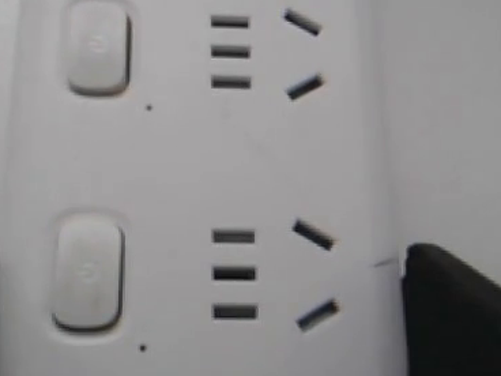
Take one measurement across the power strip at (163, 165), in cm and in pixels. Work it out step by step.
Actual size ≈ 6.9 cm
Endpoints: (7, 165), (385, 165)
Size in pixels = 385 − 7 = 378 px
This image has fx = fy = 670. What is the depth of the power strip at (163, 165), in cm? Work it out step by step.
Distance = focal length × actual size / size in pixels = 670 × 6.9 / 378 = 12.2 cm
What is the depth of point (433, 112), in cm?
15.6
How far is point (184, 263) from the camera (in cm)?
11.4
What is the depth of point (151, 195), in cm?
11.7
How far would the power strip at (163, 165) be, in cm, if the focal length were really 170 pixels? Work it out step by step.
Distance = focal length × actual size / size in pixels = 170 × 6.9 / 378 = 3.1 cm
